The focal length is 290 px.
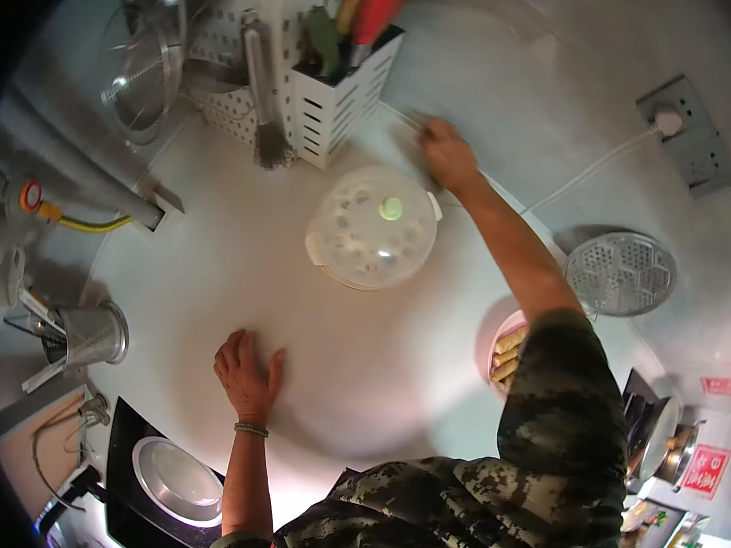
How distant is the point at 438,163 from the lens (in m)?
0.38

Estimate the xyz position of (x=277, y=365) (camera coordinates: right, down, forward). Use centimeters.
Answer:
(-14.0, 14.1, 41.8)

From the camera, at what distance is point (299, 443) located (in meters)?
0.43

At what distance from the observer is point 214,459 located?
14.44 inches

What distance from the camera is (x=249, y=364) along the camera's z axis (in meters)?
0.39

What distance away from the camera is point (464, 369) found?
48.5cm

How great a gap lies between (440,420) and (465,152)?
0.46 m

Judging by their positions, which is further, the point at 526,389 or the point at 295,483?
the point at 295,483

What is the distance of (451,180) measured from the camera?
368 millimetres

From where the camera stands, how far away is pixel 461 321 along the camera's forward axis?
49.4cm

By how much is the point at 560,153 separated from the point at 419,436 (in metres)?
0.53

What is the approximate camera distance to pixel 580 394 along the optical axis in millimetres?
161

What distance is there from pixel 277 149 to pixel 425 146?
21.4 cm

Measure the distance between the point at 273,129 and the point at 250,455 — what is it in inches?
17.31

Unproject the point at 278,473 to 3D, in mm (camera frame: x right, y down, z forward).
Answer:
(-173, 363, 417)

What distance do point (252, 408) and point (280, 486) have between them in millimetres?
191

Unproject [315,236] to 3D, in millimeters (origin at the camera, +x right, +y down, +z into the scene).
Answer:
(-60, -44, 334)

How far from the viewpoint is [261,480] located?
0.995 feet

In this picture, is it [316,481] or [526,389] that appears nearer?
[526,389]

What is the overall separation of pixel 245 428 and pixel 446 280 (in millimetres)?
417
